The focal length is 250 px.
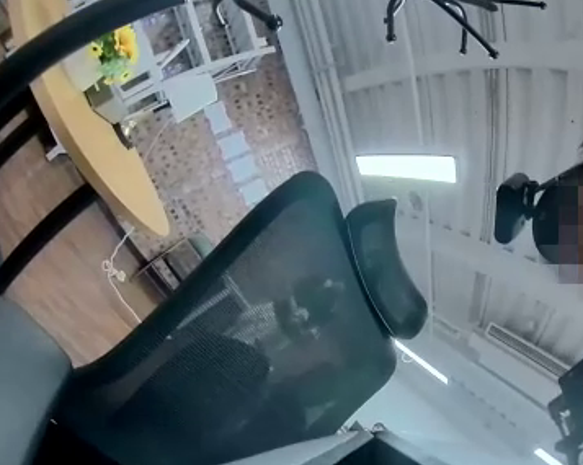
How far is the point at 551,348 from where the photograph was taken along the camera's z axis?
128.7 cm

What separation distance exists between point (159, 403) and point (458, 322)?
122.32 inches

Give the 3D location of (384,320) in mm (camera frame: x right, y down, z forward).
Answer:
(193, 183, 472)

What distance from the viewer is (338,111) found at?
248.2cm

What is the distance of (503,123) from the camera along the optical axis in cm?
134.9

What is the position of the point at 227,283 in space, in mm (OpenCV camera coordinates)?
(-81, 60, 314)

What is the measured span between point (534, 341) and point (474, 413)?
164.9 cm

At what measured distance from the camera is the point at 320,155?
2.843 meters

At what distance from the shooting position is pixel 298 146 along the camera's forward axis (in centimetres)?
280.2

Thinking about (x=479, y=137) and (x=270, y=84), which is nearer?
(x=479, y=137)

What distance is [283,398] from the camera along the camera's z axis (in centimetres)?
35.2

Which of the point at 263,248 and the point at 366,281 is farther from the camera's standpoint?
the point at 366,281

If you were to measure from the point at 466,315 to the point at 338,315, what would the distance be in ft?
8.971

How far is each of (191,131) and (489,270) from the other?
293.9 cm

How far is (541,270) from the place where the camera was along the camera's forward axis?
131.3 centimetres

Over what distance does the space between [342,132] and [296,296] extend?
8.228 ft

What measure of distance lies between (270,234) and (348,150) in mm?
2484

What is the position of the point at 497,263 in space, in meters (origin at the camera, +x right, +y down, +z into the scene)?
(1.703, 0.167, 1.614)

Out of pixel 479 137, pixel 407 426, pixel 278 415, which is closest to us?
pixel 278 415

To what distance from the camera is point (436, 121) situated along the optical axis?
6.114 feet

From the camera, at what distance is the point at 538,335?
141.2cm

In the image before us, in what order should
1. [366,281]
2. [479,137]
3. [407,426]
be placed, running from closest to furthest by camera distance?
1. [366,281]
2. [479,137]
3. [407,426]
